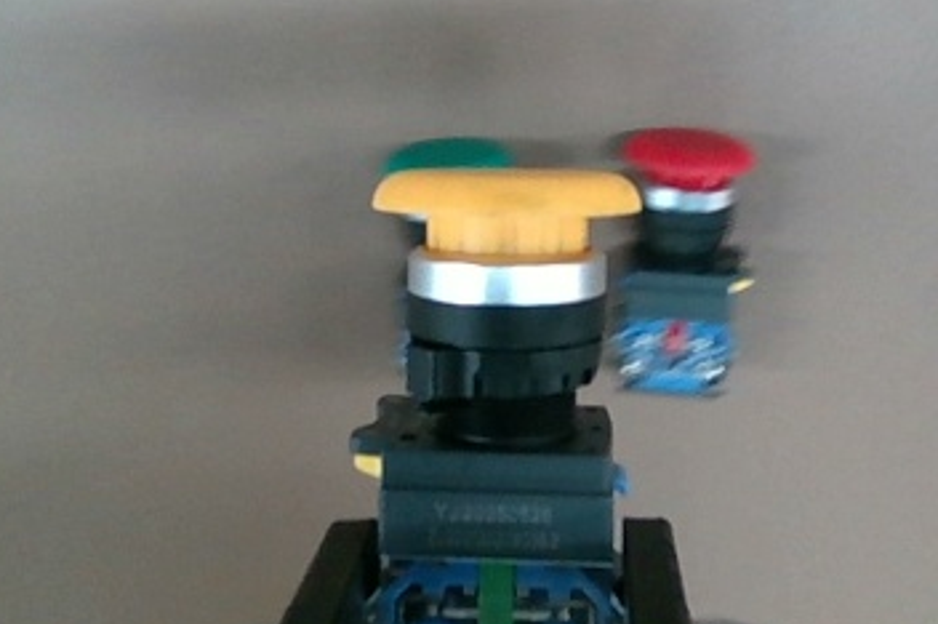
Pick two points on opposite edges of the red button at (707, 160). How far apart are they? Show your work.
Real size ≈ 3.7 cm
Edge pixels: (627, 160), (752, 160)
Size in the image = 752 - 627 = 125 px
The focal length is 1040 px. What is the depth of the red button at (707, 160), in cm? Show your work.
Depth = focal length * real size / size in the image = 1040 * 3.7 / 125 = 30.8 cm
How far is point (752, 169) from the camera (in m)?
0.33
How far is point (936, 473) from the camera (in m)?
0.35
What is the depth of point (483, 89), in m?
0.33
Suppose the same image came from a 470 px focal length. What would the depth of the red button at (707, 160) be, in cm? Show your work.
Depth = focal length * real size / size in the image = 470 * 3.7 / 125 = 13.9 cm
